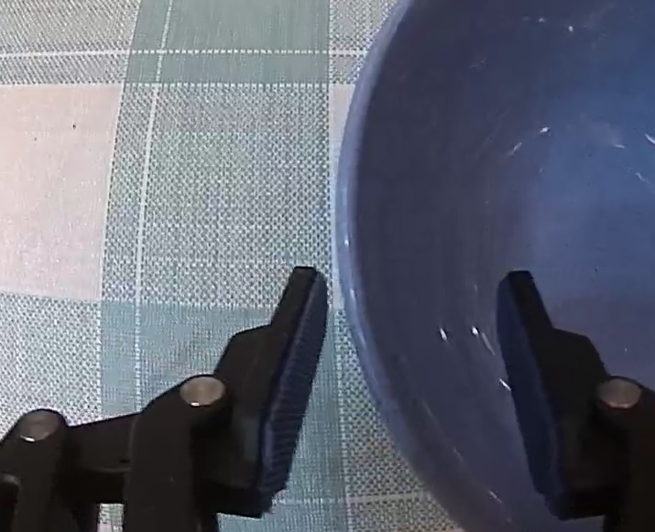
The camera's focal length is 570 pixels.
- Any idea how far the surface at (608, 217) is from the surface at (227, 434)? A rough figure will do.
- 166mm
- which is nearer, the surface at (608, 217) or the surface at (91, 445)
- The surface at (91, 445)
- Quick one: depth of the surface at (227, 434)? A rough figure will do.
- 82mm
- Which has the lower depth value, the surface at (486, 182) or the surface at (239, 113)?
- The surface at (486, 182)
